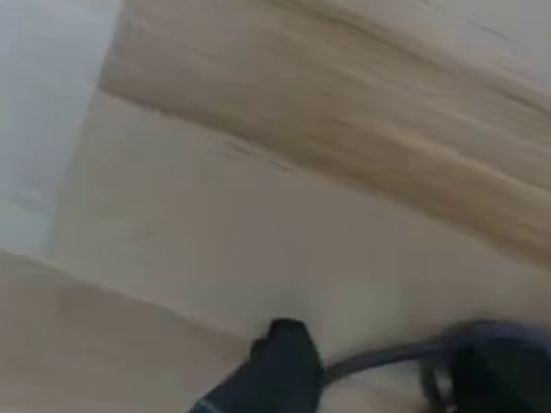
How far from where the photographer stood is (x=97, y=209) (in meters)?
0.097

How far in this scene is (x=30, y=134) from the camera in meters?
0.095

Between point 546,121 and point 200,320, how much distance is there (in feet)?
0.210

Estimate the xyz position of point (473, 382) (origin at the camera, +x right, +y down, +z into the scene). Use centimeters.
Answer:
(3.0, 2.7, 8.9)

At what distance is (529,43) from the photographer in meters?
0.088

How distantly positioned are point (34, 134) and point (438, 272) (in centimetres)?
6.6

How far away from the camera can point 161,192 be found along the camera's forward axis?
9.6cm

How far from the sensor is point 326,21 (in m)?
0.088

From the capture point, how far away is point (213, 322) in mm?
102

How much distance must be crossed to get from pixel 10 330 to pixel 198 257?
0.115 feet

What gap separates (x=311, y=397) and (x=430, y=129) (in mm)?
46

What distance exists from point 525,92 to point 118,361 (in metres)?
0.080

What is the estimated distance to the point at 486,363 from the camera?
85 mm

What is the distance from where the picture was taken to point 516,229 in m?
0.096

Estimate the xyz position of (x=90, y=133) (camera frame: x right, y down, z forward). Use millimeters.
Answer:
(-27, -11, 94)

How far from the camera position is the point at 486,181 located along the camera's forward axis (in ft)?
0.308

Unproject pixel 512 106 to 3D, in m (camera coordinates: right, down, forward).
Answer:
(0.036, -0.015, 0.091)

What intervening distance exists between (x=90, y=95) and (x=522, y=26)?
0.064m
